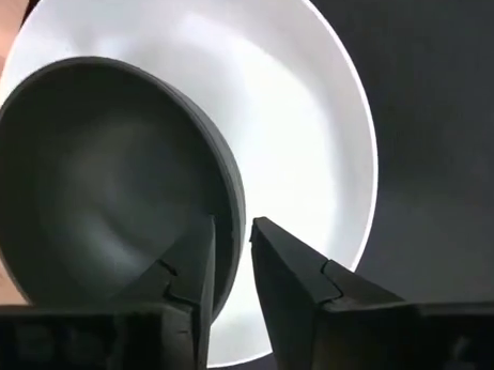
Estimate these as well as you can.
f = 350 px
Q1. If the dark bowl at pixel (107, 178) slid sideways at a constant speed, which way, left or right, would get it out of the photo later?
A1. right

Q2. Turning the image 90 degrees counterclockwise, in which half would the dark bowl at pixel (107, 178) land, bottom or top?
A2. bottom

